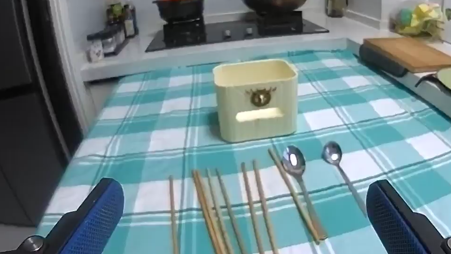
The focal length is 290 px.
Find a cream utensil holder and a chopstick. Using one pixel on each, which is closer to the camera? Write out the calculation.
Cream utensil holder: pixel (257, 94), depth ≈ 53.8 cm
Chopstick: pixel (307, 221), depth ≈ 37.0 cm
Comparison: 37.0 < 53.8
Closer to the camera: chopstick
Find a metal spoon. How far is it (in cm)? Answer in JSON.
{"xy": [293, 162], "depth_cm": 48.1}
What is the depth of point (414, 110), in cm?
62.4
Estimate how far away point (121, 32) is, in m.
1.21
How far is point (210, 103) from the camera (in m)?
0.75
